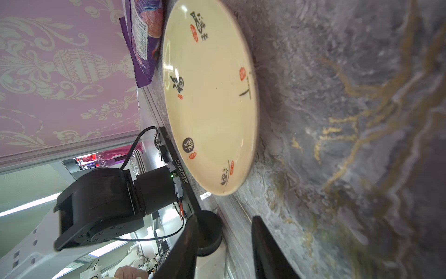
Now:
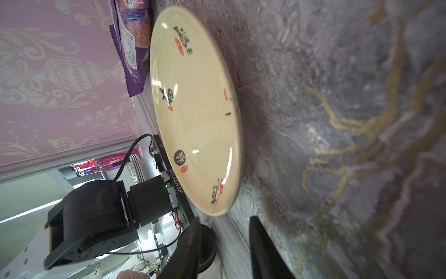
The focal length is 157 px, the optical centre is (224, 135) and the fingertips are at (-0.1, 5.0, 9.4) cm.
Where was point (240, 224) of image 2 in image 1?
[248, 206]
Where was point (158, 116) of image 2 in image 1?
[167, 104]
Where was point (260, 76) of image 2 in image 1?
[277, 55]
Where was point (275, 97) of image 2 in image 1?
[291, 73]
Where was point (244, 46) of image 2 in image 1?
[261, 27]
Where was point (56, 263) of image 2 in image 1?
[66, 245]
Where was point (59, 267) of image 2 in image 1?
[69, 249]
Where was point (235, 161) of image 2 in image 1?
[249, 140]
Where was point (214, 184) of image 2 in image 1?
[224, 167]
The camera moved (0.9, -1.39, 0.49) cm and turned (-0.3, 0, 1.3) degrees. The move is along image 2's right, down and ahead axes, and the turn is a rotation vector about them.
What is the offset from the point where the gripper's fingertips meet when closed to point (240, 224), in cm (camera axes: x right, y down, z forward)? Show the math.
In image 1: (248, 206)
Lens distortion: small
Without the rotation = (248, 206) rotated by (0.3, 0, -1.3) degrees = (250, 204)
Parallax in y = 204 - 224 = -20 px
Pixels from centre = 204 - 135 = 69 px
Depth = (focal length * move down - pixels from centre * move ahead) / parallax = (157 * (-1.39) - 69 * 0.49) / (-20) = (-218.23 - 33.81) / (-20) = -252.04 / (-20) = 12.6 cm
Right of the camera ~ 1.3 cm
Down from the camera ~ 6.7 cm
Offset = (right, down, depth) - fingertips = (1.3, 6.7, 12.6) - (-0.1, 5.0, 9.4) = (1.4, 1.7, 3.2) cm
Would the fingertips close on that exact spot? no
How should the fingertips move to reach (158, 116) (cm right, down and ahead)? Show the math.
In image 1: (167, 104)
Lens distortion: small, but non-square pixels can throw off triangulation
Depth ~ 19.0 cm
Right of the camera = (x - centre x) * depth / focal length = (158 - 224) * 19.0 / 157 = -8.0 cm
Down from the camera = (y - centre y) * depth / focal length = (116 - 135) * 19.0 / 157 = -2.3 cm
Offset = (right, down, depth) - fingertips = (-8.0, -2.3, 19.0) - (-0.1, 5.0, 9.4) = (-7.9, -7.3, 9.6) cm
Would the fingertips close on that exact spot? no
